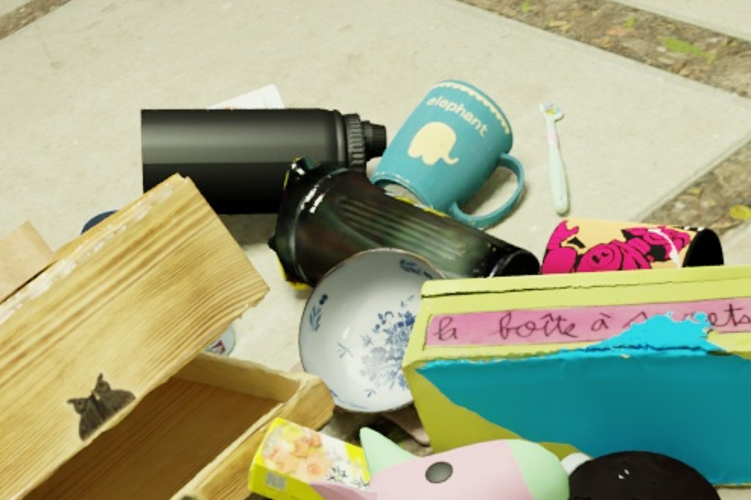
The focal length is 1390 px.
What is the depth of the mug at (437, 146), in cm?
110.4
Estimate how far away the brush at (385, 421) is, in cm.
96.5
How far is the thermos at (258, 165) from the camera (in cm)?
114.0
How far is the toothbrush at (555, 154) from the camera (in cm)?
112.6
